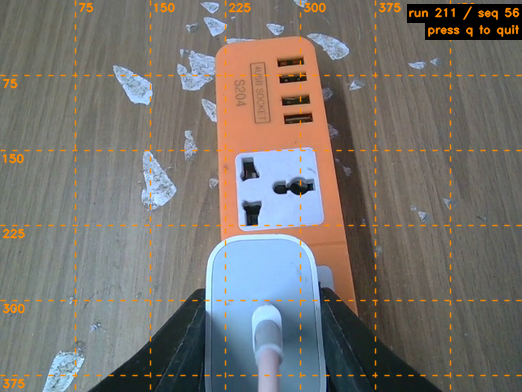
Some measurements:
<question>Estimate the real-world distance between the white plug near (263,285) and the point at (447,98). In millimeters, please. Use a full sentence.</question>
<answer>In the real scene, the white plug near (263,285) and the point at (447,98) are separated by 161 mm, point to point.</answer>
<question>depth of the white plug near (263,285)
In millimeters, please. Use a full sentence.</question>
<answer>Looking through the camera, the white plug near (263,285) is about 77 mm away.</answer>
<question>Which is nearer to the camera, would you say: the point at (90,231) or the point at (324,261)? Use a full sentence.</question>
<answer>Of the point at (90,231) and the point at (324,261), the one in front from the camera's view is the point at (324,261).</answer>
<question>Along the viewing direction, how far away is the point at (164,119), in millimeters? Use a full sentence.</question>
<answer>The distance between the lens and the point at (164,119) is 179 mm.</answer>
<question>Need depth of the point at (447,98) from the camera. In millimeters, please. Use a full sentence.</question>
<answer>From the viewpoint of this photo, the point at (447,98) is 176 mm away.</answer>
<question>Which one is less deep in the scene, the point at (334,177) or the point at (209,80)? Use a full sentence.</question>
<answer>Measured from the camera, the closer of the point at (334,177) and the point at (209,80) is the point at (334,177).</answer>
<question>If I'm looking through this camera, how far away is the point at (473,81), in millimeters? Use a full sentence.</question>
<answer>The range from the camera to the point at (473,81) is 179 mm.</answer>
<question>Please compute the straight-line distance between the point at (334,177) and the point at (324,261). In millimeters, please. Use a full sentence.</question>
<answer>The point at (324,261) lies at a distance from the point at (334,177) of about 34 mm.</answer>
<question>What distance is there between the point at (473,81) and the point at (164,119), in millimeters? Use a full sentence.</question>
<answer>The vector from the point at (473,81) to the point at (164,119) has a length of 175 mm.</answer>
